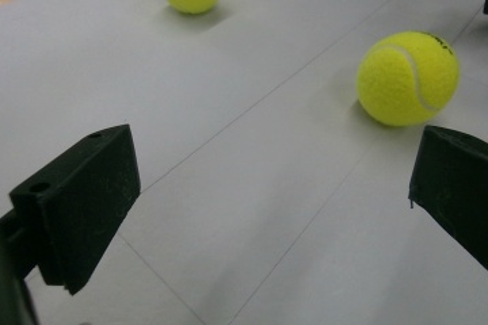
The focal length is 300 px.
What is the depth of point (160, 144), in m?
0.21
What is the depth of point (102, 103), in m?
0.23
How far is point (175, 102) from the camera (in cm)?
23.5
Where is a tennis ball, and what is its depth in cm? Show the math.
Position in the image: (408, 69)
Edge pixels: (408, 31), (408, 125)
Apparent size = 125 − 31 = 94 px
True size ≈ 6.3 cm
Depth = focal length × true size / apparent size = 300 × 6.3 / 94 = 20.1 cm
